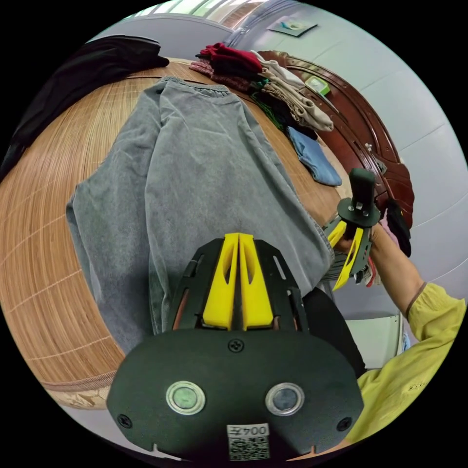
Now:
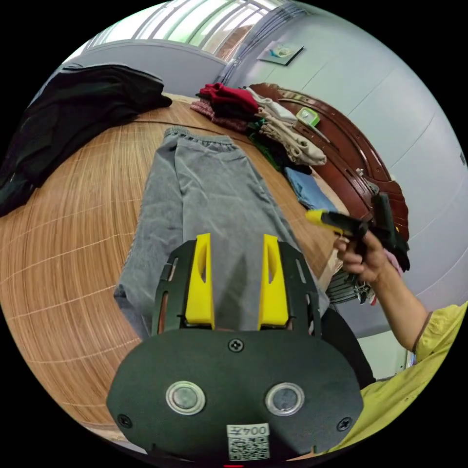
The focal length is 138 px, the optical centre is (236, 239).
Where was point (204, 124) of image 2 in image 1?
[201, 79]
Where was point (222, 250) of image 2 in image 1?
[196, 177]
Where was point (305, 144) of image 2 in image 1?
[310, 104]
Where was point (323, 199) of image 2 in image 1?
[327, 165]
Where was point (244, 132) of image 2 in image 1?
[246, 92]
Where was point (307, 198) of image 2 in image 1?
[309, 158]
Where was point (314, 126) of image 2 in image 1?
[323, 94]
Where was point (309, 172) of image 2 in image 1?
[314, 138]
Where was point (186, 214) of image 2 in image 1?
[160, 139]
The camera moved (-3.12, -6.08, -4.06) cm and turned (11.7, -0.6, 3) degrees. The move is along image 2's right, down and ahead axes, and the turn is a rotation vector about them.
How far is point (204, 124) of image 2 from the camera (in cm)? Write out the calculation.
In image 1: (201, 79)
Lens distortion: too large to triangulate
Depth ≈ 52.9 cm
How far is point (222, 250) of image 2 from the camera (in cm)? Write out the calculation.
In image 1: (196, 177)
Lens distortion: too large to triangulate
Depth ≈ 21.9 cm
